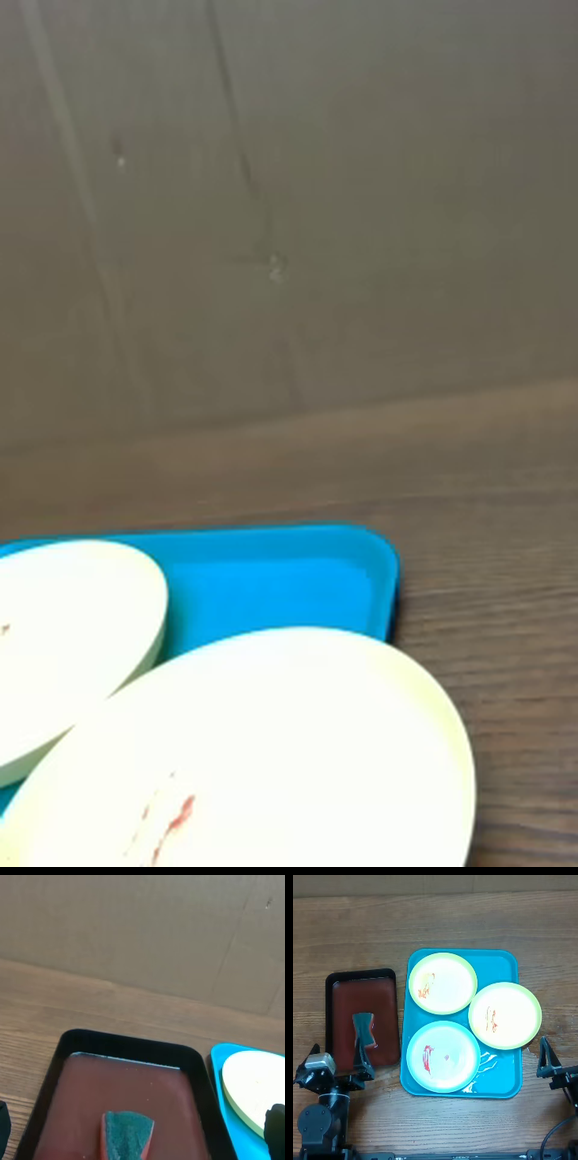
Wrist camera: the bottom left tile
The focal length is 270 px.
> Sideways distance, fingertips to the green sponge located at column 127, row 1136?
1.1 centimeters left.
> What's the z-distance of the green sponge located at column 127, row 1136 from the camera?
A) 24.7 centimeters
B) 5.9 centimeters
C) 12.1 centimeters
A
> Find how much the green sponge located at column 127, row 1136 is above or below the end effector axis, per the wrist camera.
A) 13.2 centimeters up
B) 13.2 centimeters down
B
